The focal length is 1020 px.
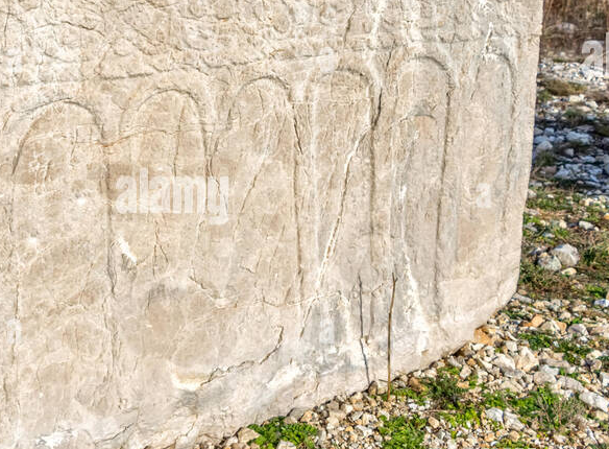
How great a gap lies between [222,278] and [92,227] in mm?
472

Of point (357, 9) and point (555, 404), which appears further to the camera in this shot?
point (555, 404)

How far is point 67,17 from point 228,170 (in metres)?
0.67

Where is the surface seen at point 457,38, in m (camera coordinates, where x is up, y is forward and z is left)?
(0.57, 3.22, -0.46)

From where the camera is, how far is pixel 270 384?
10.3ft

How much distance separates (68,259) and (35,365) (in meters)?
0.29

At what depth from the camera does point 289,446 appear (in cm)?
308

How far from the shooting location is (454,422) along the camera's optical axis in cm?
329

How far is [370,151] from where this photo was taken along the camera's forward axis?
3.13 meters

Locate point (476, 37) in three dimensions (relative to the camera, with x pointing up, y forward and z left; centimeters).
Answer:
(58, 327, -52)

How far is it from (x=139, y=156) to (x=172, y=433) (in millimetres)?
855

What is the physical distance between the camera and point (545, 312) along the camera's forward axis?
401 cm

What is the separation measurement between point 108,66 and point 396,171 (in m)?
1.08

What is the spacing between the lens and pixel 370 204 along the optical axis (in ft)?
10.5

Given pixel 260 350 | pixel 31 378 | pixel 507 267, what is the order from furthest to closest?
pixel 507 267, pixel 260 350, pixel 31 378

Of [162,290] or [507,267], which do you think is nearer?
[162,290]

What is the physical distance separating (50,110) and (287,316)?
1.05 metres

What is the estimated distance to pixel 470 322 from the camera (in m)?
3.69

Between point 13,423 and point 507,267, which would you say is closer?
point 13,423

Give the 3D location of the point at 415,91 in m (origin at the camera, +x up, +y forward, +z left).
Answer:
(0.40, 3.17, -0.33)

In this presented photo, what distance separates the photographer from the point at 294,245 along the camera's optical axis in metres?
3.05

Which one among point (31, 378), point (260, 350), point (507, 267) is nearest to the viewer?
point (31, 378)

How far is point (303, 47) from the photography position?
2854 millimetres
